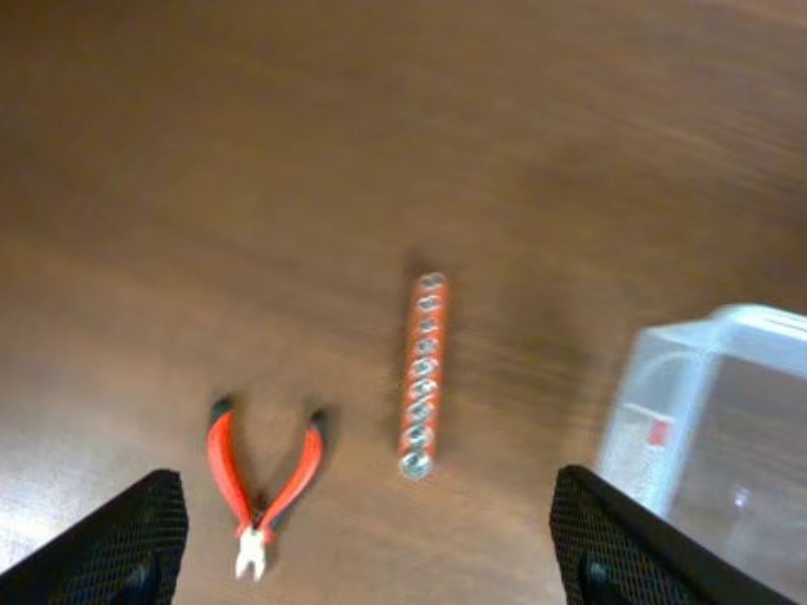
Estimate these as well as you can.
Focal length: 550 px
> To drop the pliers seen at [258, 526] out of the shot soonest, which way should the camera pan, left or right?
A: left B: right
B
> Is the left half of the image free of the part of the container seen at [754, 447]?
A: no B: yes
B
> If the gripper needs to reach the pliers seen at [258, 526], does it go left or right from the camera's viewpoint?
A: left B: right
A
